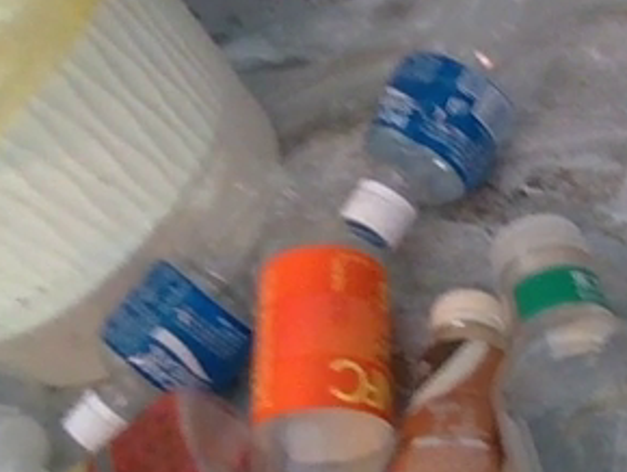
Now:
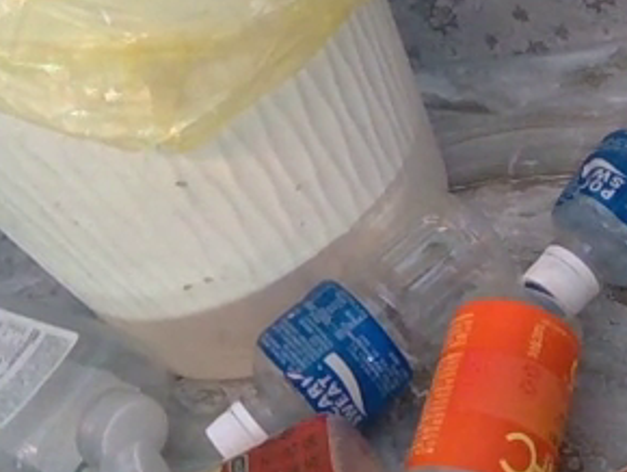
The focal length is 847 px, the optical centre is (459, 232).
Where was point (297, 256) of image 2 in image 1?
[124, 246]
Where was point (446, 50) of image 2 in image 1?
[265, 12]
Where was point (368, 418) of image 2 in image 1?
[220, 382]
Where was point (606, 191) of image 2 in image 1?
[399, 118]
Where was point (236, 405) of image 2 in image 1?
[92, 400]
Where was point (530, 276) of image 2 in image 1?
[347, 214]
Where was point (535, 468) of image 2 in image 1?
[367, 387]
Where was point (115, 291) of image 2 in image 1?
out of view
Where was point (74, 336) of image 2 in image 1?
out of view
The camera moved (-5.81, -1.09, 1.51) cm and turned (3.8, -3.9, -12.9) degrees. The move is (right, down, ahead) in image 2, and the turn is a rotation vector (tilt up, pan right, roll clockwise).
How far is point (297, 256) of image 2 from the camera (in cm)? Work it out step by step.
Match in image 1: (124, 246)
Lens distortion: small
With the camera's turn undone = (124, 246) rotated by (-3.8, 3.9, 12.9) degrees = (187, 234)
Shift in x = 187 - 297 = -110 px
Pixels from centre = 187 - 459 = -272 px
Depth = (focal length * move right - pixels from centre * move ahead) / shift = (847 * (-5.81) - (-272) * 1.51) / (-110) = (-4921.07 - (-410.72)) / (-110) = -4510.35 / (-110) = 41.0 cm
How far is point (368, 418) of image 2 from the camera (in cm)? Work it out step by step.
Match in image 1: (220, 382)
Lens distortion: small
With the camera's turn undone = (220, 382) rotated by (-3.8, 3.9, 12.9) degrees = (245, 386)
Shift in x = 245 - 368 = -123 px
Pixels from centre = 245 - 459 = -214 px
Depth = (focal length * move right - pixels from centre * move ahead) / shift = (847 * (-5.81) - (-214) * 1.51) / (-123) = (-4921.07 - (-323.14)) / (-123) = -4597.93 / (-123) = 37.4 cm
